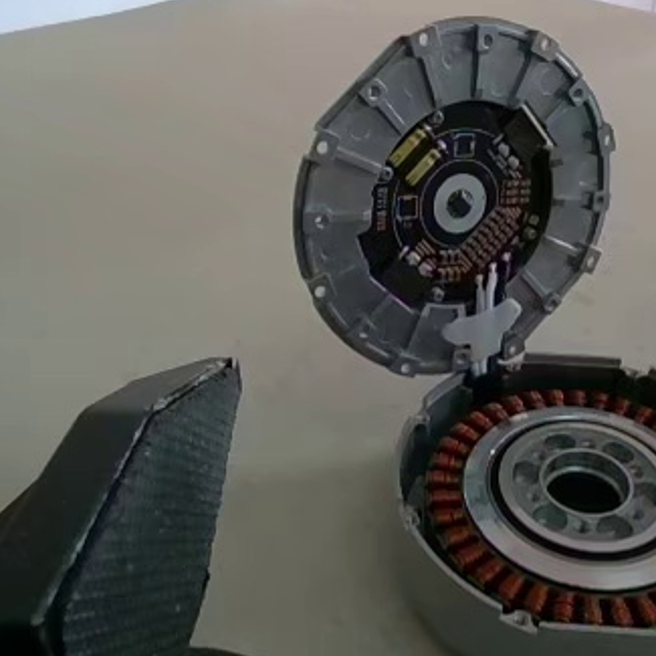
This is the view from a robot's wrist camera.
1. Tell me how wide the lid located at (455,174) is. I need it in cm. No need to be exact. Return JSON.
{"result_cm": 8}
